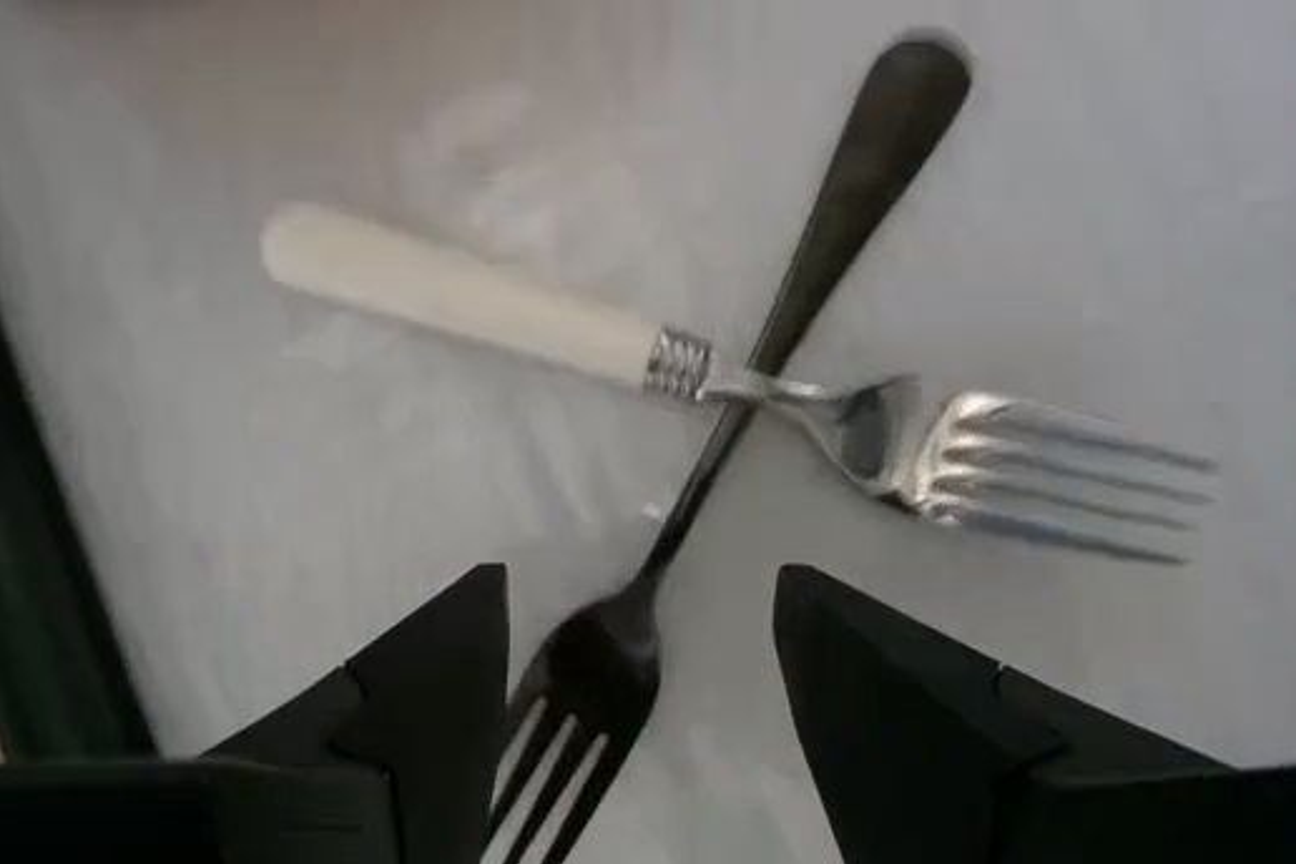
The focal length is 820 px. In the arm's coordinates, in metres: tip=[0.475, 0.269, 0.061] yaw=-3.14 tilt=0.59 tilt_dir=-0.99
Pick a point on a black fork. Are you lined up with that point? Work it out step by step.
Black fork: pixel (825, 214)
Going straight down, the gripper lands at: (702, 593)
Gap right in the image ~ 0.025 m
Gap up in the image ~ 0.066 m
Image right, in the arm's axes = (cos(yaw), sin(yaw)) = (cos(-3.14), sin(-3.14)) = (-1.000, -0.002)
Image up, in the arm's axes = (-sin(yaw), cos(yaw)) = (0.002, -1.000)
Move = gap right * image right + gap up * image up = 0.025 * (-1.000, -0.002) + 0.066 * (0.002, -1.000) = (-0.025, -0.066) m
Target = tip + move = (0.475, 0.269) + (-0.025, -0.066) = (0.450, 0.203) m
Distance to move = sqrt((-0.025)**2 + (-0.066)**2) = 0.071 m
Lined up (within 0.02 m)? 0.071 >= 0.02, so no
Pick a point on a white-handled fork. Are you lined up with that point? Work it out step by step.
White-handled fork: pixel (486, 300)
Going straight down, the gripper lands at: (702, 593)
Gap right in the image ~ -0.034 m
Gap up in the image ~ 0.053 m
Image right, in the arm's axes = (cos(yaw), sin(yaw)) = (cos(-3.14), sin(-3.14)) = (-1.000, -0.002)
Image up, in the arm's axes = (-sin(yaw), cos(yaw)) = (0.002, -1.000)
Move = gap right * image right + gap up * image up = -0.034 * (-1.000, -0.002) + 0.053 * (0.002, -1.000) = (0.034, -0.053) m
Target = tip + move = (0.475, 0.269) + (0.034, -0.053) = (0.509, 0.216) m
Distance to move = sqrt(0.034**2 + (-0.053)**2) = 0.063 m
Lined up (within 0.02 m)? 0.063 >= 0.02, so no
